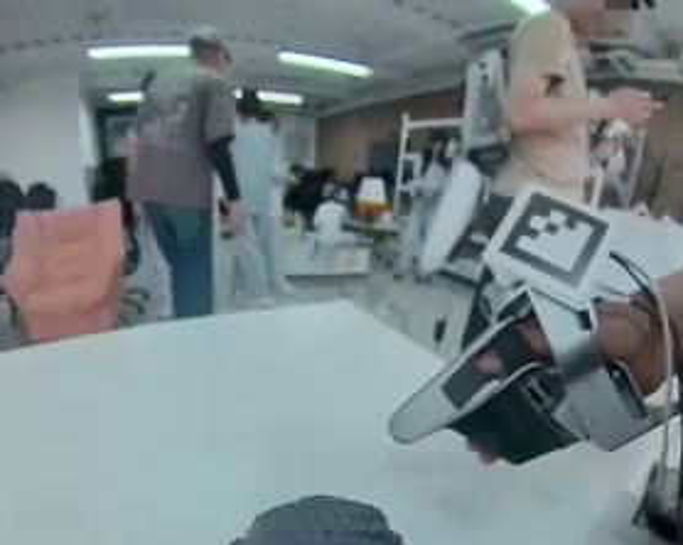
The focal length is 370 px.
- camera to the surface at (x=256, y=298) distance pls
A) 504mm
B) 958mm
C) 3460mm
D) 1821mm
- C
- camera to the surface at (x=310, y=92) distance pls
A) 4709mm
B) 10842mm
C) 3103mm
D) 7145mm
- D
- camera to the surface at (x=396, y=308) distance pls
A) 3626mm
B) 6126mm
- A
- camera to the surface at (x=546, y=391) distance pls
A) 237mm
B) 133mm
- A
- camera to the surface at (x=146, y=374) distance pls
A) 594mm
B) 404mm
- B
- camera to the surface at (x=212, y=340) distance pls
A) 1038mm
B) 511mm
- B
